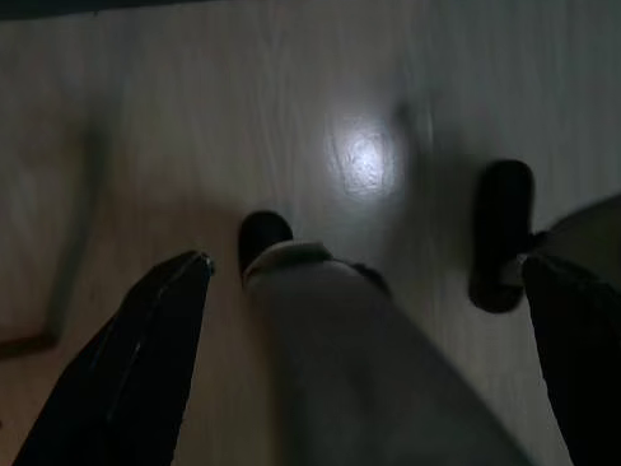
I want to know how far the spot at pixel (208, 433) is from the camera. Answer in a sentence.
The spot at pixel (208, 433) lies at roughly 65.9 cm from the camera.
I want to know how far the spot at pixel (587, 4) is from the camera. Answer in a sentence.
The spot at pixel (587, 4) lies at roughly 62.6 cm from the camera.
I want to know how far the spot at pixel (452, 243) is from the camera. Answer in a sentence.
The spot at pixel (452, 243) lies at roughly 65.3 cm from the camera.
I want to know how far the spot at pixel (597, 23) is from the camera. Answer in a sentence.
The spot at pixel (597, 23) lies at roughly 63.0 cm from the camera.
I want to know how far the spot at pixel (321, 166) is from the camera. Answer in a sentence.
The spot at pixel (321, 166) lies at roughly 62.8 cm from the camera.
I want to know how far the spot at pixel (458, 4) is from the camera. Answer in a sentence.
The spot at pixel (458, 4) lies at roughly 61.1 cm from the camera.
